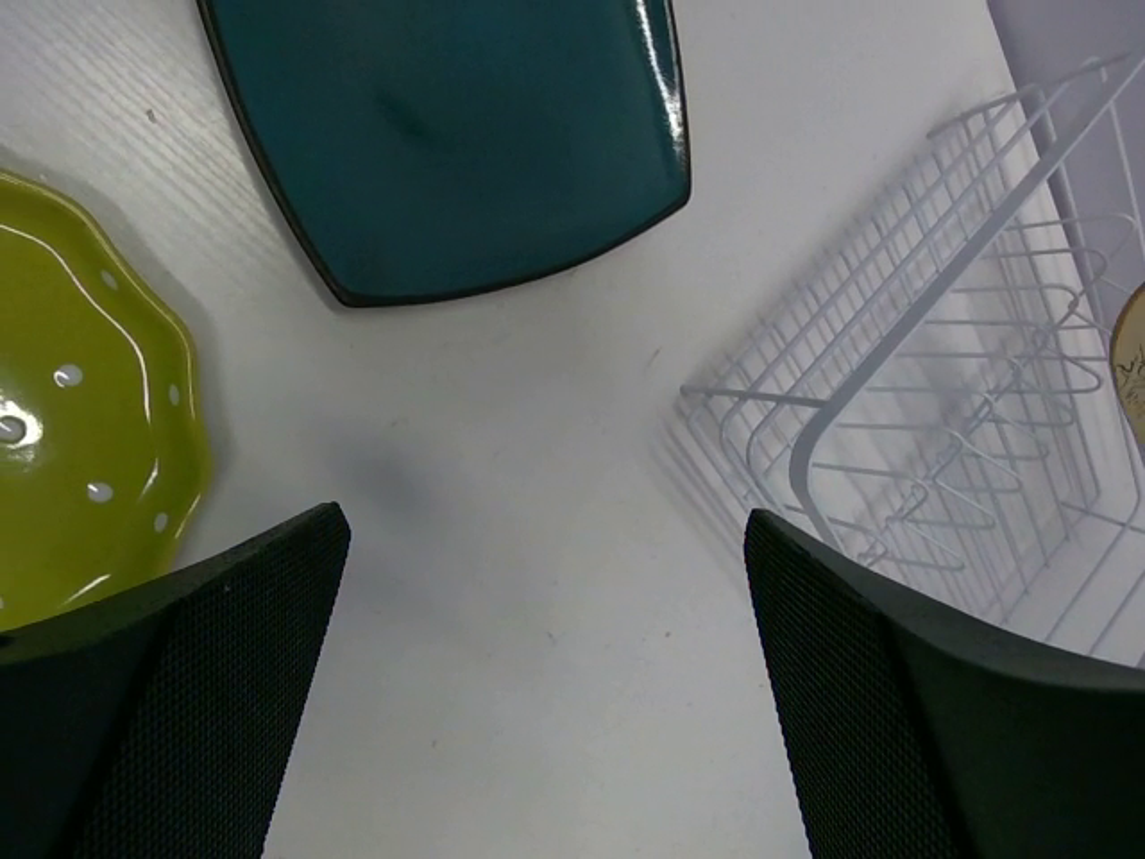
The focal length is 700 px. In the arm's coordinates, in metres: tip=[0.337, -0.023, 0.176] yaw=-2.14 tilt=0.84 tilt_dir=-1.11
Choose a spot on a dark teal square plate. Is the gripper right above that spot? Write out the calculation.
Dark teal square plate: at (457, 135)
Where the gripper would land: (360, 409)
Offset right in the picture ≈ 0.038 m
Offset up in the picture ≈ 0.108 m
Picture right, in the arm's axes = (cos(yaw), sin(yaw)) = (cos(-2.14), sin(-2.14)) = (-0.539, -0.842)
Picture up, in the arm's axes = (-sin(yaw), cos(yaw)) = (0.842, -0.539)
Move = offset right × picture right + offset up × picture up = 0.038 × (-0.539, -0.842) + 0.108 × (0.842, -0.539) = (0.070, -0.090) m
Goal = tip + move = (0.337, -0.023) + (0.070, -0.090) = (0.407, -0.113) m
Distance to move = √(0.070² + (-0.090)²) = 0.114 m
Lined up (within 0.02 m)? 0.114 ≥ 0.02, so no
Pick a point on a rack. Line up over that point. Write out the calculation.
Rack: at (949, 412)
Where the gripper would land: (360, 409)
Offset right in the picture ≈ 0.399 m
Offset up in the picture ≈ -0.030 m
Picture right, in the arm's axes = (cos(yaw), sin(yaw)) = (cos(-2.14), sin(-2.14)) = (-0.539, -0.842)
Picture up, in the arm's axes = (-sin(yaw), cos(yaw)) = (0.842, -0.539)
Move = offset right × picture right + offset up × picture up = 0.399 × (-0.539, -0.842) + (-0.030) × (0.842, -0.539) = (-0.240, -0.320) m
Goal = tip + move = (0.337, -0.023) + (-0.240, -0.320) = (0.097, -0.343) m
Distance to move = √((-0.240)² + (-0.320)²) = 0.400 m
Lined up before moving (within 0.02 m)? 0.400 ≥ 0.02, so no
